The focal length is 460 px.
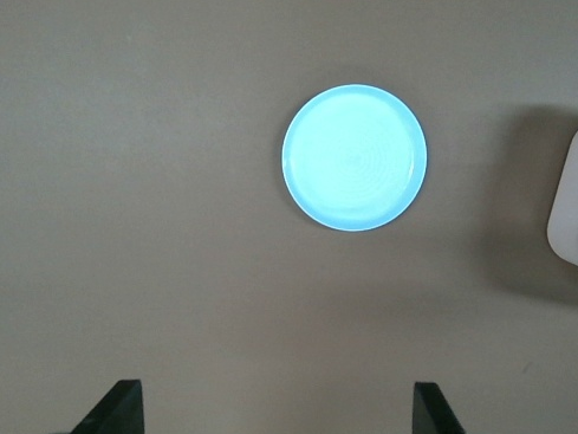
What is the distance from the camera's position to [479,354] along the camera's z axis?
63.0 cm

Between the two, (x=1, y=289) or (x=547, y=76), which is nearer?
(x=547, y=76)

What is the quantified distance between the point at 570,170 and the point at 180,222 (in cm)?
50.9

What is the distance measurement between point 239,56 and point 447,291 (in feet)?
1.37

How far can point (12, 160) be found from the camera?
2.018 ft

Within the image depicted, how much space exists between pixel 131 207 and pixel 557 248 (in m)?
0.56

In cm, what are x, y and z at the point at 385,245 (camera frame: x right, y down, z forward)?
(13.2, 3.9, 61.7)

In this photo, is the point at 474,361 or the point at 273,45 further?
the point at 474,361

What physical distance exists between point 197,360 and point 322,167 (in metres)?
0.32

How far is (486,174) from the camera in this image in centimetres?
60.4

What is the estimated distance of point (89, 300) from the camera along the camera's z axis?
633 millimetres

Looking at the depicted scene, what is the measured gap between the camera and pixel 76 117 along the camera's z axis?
1.993ft

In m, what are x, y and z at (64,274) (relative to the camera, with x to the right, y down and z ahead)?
(-0.305, 0.079, 0.630)

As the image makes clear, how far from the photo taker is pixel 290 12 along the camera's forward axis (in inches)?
23.18

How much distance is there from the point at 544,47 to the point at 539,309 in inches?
13.82

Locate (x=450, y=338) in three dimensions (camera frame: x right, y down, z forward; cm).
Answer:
(22.8, 17.1, 62.9)

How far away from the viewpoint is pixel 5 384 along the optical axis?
648 mm

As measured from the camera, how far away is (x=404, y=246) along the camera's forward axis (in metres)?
0.62

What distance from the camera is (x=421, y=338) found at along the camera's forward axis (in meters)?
0.63

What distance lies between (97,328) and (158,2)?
43.8 cm
